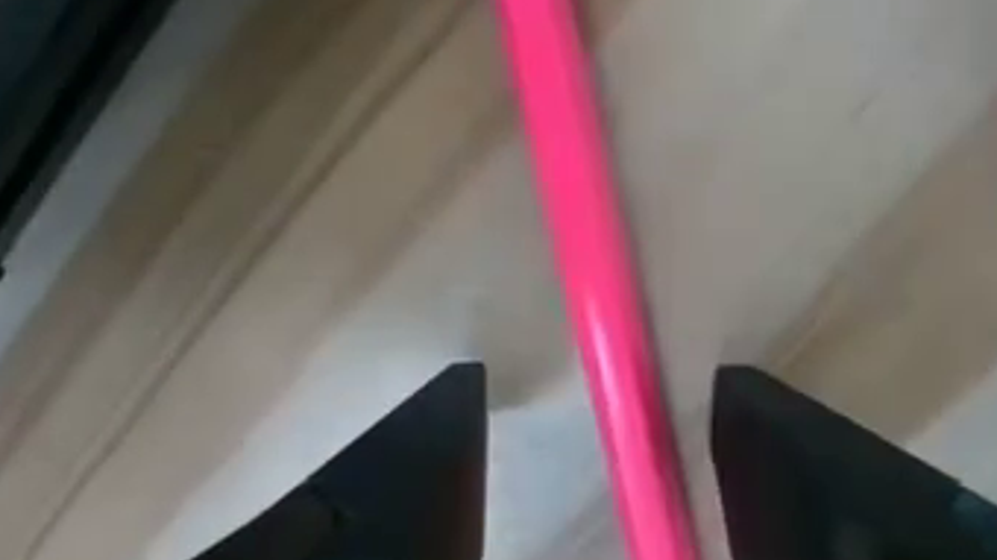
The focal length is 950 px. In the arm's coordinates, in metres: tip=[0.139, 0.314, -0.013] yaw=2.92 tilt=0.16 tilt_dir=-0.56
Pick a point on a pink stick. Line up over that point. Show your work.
Pink stick: at (590, 326)
Where the gripper would land: (618, 413)
Offset right in the image ≈ -0.003 m
Offset up in the image ≈ 0.011 m
Image right, in the arm's axes = (cos(yaw), sin(yaw)) = (cos(2.92), sin(2.92)) = (-0.976, 0.220)
Image up, in the arm's axes = (-sin(yaw), cos(yaw)) = (-0.220, -0.976)
Move = offset right × image right + offset up × image up = -0.003 × (-0.976, 0.220) + 0.011 × (-0.220, -0.976) = (0.001, -0.011) m
New position = tip + move = (0.139, 0.314) + (0.001, -0.011) = (0.140, 0.303) m
Distance to move = √(0.001² + (-0.011)²) = 0.011 m
Lined up to begin with (within 0.02 m)? 0.011 < 0.02, so yes
